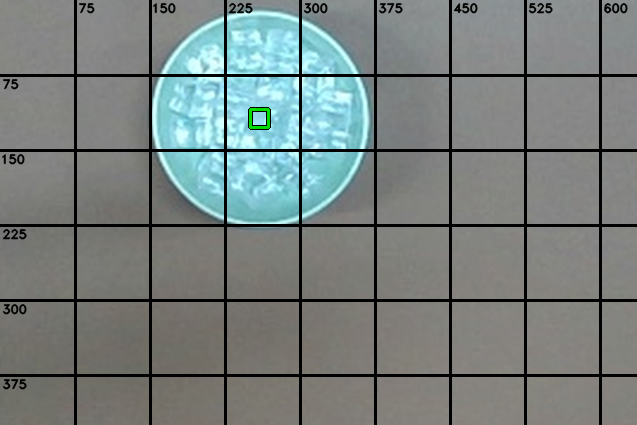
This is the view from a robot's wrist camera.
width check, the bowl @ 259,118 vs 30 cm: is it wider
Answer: No.
